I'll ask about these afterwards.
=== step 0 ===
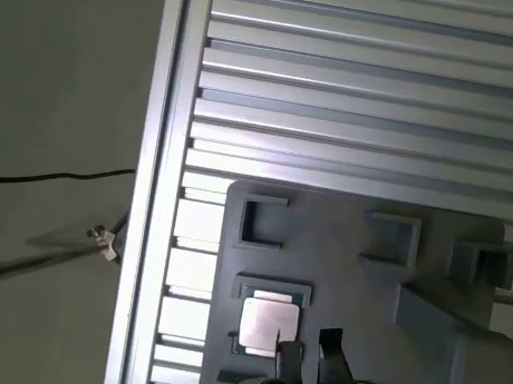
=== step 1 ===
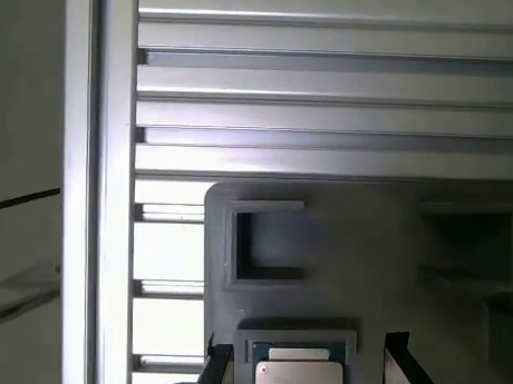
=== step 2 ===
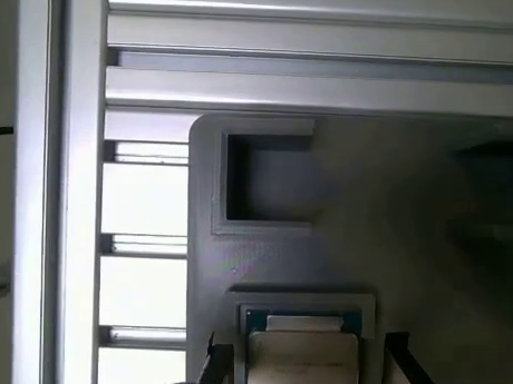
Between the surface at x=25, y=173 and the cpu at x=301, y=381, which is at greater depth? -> surface at x=25, y=173
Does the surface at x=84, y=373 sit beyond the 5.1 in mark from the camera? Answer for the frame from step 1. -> Yes
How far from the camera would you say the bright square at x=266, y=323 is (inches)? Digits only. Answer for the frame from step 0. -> 13
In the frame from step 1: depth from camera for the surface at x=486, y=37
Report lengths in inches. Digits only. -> 9
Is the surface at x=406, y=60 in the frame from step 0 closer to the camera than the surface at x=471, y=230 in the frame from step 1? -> No
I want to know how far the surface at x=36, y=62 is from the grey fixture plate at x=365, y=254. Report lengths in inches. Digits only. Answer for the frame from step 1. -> 42
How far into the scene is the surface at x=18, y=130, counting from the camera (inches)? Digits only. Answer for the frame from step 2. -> 7
